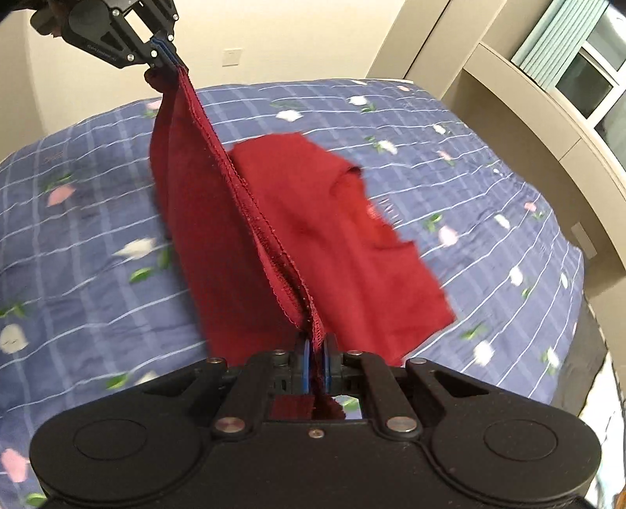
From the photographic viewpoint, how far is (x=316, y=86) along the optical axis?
2.205ft

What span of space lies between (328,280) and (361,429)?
30.5 cm

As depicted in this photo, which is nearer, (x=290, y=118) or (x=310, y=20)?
(x=290, y=118)

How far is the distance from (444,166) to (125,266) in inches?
28.42

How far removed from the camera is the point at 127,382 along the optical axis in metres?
0.257

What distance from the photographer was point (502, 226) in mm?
621

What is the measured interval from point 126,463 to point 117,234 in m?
0.383

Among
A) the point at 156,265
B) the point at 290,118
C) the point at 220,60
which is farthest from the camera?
the point at 220,60

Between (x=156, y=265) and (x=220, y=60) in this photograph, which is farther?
(x=220, y=60)

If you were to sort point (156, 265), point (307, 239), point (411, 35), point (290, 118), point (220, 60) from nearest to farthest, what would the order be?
point (156, 265) < point (307, 239) < point (290, 118) < point (220, 60) < point (411, 35)

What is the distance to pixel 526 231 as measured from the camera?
2.119 ft

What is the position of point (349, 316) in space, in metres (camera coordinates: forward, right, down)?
(0.341, 0.038, 0.054)

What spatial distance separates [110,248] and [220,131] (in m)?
0.297

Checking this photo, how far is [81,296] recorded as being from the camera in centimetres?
27.9

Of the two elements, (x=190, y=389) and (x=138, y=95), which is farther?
(x=138, y=95)

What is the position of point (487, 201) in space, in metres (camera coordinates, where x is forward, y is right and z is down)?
(0.674, 0.453, -0.184)

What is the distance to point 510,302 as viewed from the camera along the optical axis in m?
0.494

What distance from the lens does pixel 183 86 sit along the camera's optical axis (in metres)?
0.206

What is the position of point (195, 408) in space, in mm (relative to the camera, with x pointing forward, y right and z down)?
(62, -30, 34)

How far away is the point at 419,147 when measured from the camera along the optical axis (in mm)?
676

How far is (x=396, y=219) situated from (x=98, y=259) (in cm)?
48.2

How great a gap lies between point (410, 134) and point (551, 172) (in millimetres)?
1302

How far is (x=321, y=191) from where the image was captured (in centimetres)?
46.4
